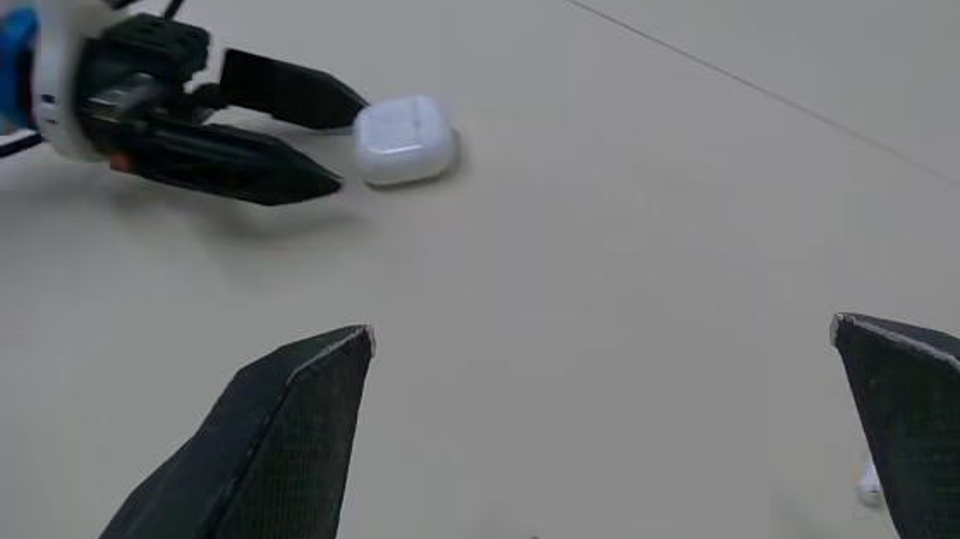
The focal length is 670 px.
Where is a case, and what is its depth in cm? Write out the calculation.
Position in the image: (404, 141)
Edges: (355, 153), (452, 128)
Apparent span = sqrt((452 - 355)^2 + (153 - 128)^2) = 100 px
Real span: about 4.1 cm
Distance = focal length * real span / apparent span = 670 * 4.1 / 100 = 27.5 cm
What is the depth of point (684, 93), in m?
0.320
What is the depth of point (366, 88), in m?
0.345
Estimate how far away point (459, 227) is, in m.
0.257
